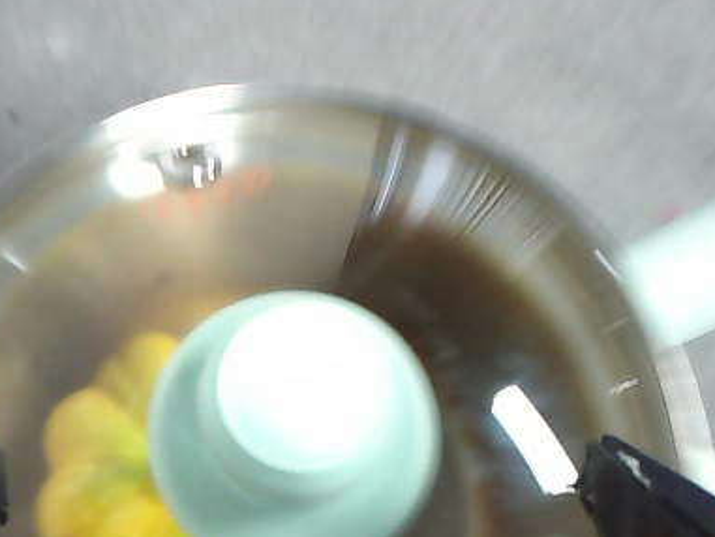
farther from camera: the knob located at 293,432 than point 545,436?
no
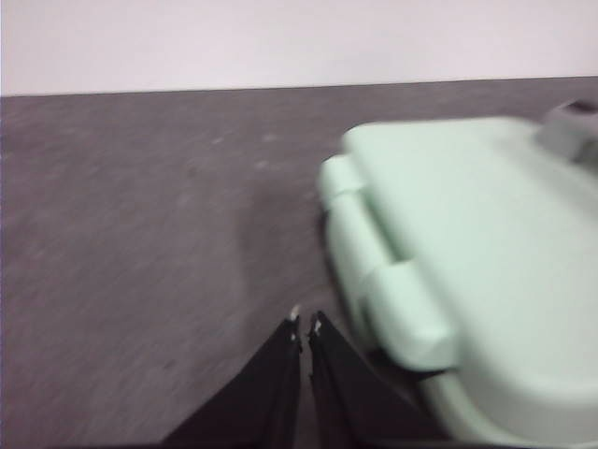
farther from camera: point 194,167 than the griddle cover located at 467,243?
yes
